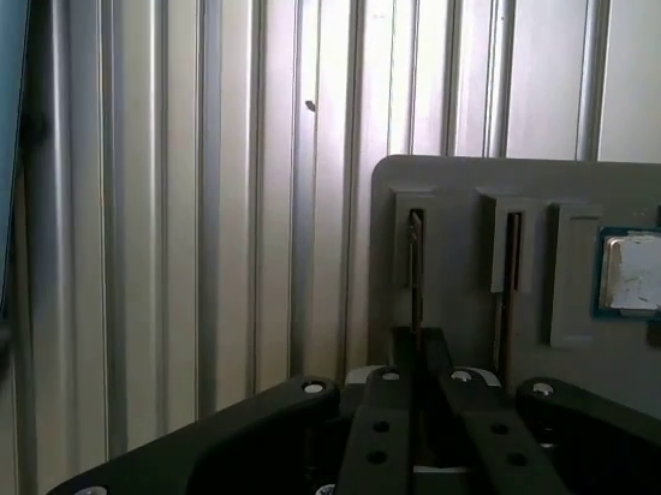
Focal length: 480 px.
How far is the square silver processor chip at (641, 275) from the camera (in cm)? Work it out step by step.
Actual span: about 3.1 cm
Edge pixels: (638, 310), (645, 235)
Apparent span = sqrt((645 - 638)^2 + (310 - 235)^2) = 75 px
Distance = focal length * actual span / apparent span = 480 * 3.1 / 75 = 19.8 cm
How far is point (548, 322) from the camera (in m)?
0.192
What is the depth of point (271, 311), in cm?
20.4
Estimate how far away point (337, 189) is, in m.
0.199
